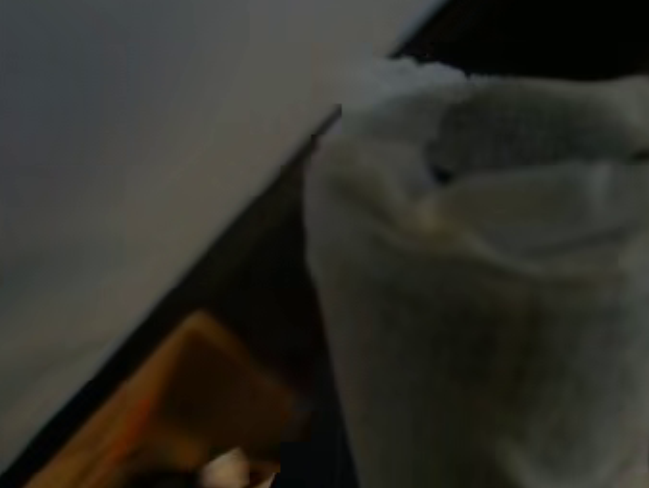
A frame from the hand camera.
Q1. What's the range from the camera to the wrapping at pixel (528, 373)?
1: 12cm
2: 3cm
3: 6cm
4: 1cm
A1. 3

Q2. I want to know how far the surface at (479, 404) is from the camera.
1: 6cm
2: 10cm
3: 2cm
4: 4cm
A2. 1

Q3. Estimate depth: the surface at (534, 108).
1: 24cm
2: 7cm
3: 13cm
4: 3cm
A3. 2

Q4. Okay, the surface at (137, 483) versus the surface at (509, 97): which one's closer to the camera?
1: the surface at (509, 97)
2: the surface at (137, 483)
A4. 1

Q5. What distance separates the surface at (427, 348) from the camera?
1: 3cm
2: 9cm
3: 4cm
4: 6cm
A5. 4

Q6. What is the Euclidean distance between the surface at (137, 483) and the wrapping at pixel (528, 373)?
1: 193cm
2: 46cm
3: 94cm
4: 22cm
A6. 3

